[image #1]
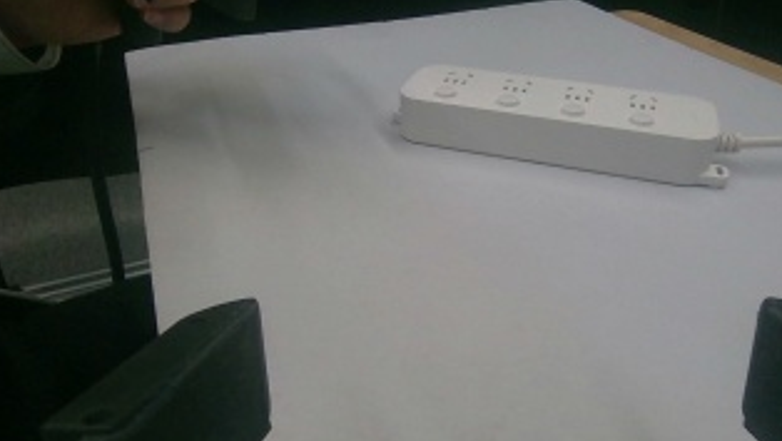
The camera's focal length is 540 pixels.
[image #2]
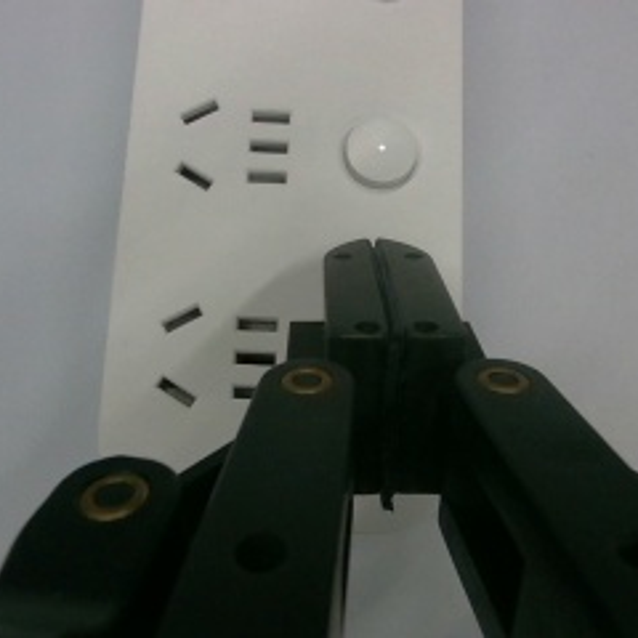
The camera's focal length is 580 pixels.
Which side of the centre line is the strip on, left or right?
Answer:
left
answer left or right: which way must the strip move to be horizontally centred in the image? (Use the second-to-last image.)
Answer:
left
